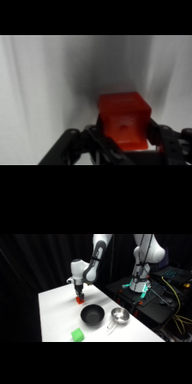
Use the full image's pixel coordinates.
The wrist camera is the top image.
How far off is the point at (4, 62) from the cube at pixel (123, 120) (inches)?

Approximately 6.5in

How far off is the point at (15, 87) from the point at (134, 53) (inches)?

Approximately 6.5in

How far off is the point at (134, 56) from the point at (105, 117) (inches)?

Approximately 3.4in

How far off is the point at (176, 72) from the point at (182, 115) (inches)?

Approximately 2.6in

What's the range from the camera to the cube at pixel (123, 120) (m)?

Approximately 0.126m

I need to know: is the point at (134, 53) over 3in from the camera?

Yes

